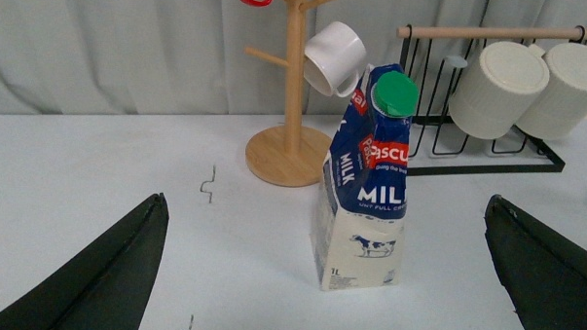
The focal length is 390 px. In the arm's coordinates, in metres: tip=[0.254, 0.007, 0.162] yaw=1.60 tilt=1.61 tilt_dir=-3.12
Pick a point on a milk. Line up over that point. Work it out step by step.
Milk: pixel (364, 183)
Where the gripper would land: below the picture
Offset right in the picture ≈ 0.055 m
Offset up in the picture ≈ 0.151 m
Picture right, in the arm's axes = (cos(yaw), sin(yaw)) = (cos(1.60), sin(1.60)) = (-0.029, 1.000)
Picture up, in the arm's axes = (-sin(yaw), cos(yaw)) = (-1.000, -0.029)
Move = offset right * picture right + offset up * picture up = 0.055 * (-0.029, 1.000) + 0.151 * (-1.000, -0.029) = (-0.153, 0.051) m
Target = tip + move = (0.254, 0.007) + (-0.153, 0.051) = (0.101, 0.058) m
Distance to move = sqrt((-0.153)^2 + 0.051^2) = 0.161 m
Lined up already (within 0.02 m)? 0.161 >= 0.02, so no
